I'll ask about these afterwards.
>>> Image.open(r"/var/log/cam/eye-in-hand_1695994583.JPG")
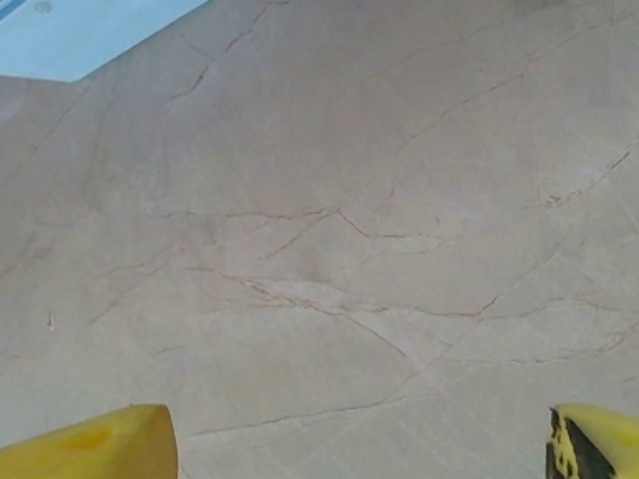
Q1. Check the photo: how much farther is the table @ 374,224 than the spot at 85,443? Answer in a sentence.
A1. The offset in depth of the table @ 374,224 relative to the spot at 85,443 is 14.5 centimeters.

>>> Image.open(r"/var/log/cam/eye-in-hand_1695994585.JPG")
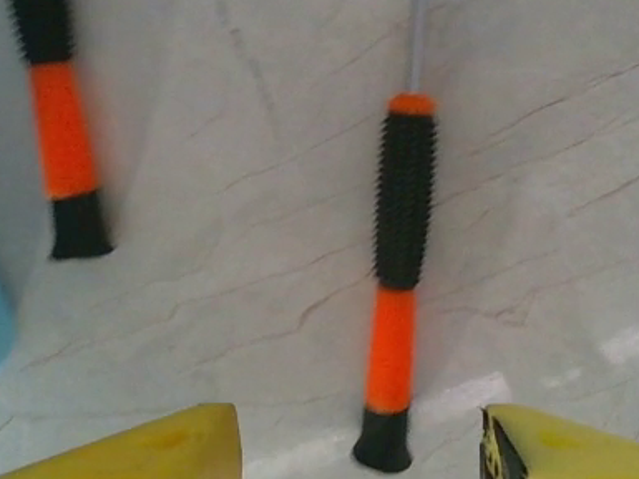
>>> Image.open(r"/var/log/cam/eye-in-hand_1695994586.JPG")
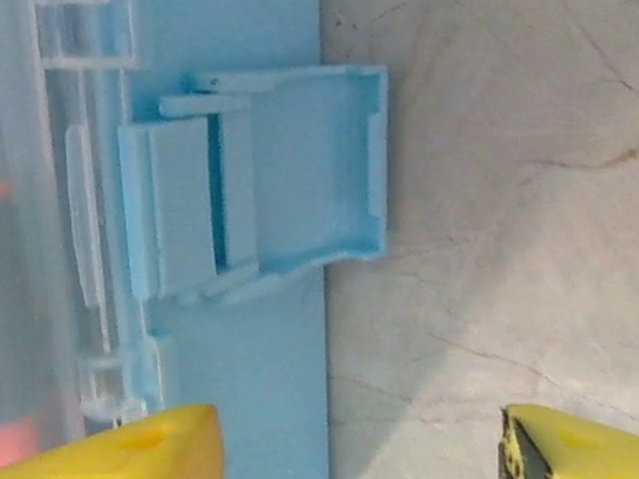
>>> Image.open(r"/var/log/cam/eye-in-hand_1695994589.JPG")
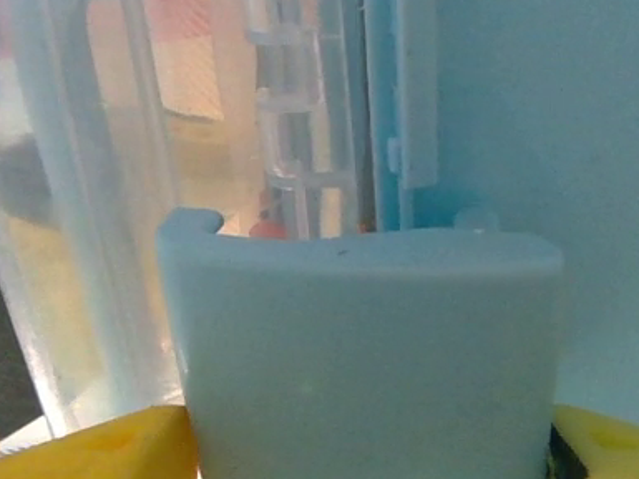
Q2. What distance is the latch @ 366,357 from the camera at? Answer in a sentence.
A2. The distance between the lens and the latch @ 366,357 is 7.5 centimeters.

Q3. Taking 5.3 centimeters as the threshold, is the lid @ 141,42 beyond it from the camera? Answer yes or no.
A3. yes

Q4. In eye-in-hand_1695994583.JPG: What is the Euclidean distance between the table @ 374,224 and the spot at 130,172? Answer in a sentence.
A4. A string stretched from the table @ 374,224 to the spot at 130,172 would measure 13.2 centimeters.

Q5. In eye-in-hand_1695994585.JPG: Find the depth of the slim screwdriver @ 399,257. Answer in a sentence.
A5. From where the picture was taken, the slim screwdriver @ 399,257 is about 15.5 centimeters away.

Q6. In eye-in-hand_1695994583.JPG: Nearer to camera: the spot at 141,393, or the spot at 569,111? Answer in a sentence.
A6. Looking at the spot at 141,393 and the spot at 569,111, the camera sits closer to the spot at 569,111.

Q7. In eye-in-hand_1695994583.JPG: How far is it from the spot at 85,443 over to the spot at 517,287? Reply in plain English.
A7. Straight-line distance, the spot at 85,443 to the spot at 517,287: 14.6 centimeters.

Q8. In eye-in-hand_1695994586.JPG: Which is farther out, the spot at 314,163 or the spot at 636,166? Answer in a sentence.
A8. Given the spot at 314,163 and the spot at 636,166, the farther one from the lens is the spot at 314,163.

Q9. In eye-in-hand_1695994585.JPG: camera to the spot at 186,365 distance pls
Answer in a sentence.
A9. Relative to the camera, the spot at 186,365 sits at a depth of 18.3 centimeters.

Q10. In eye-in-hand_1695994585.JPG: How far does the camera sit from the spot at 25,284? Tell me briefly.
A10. The depth at the spot at 25,284 is 18.3 centimeters.

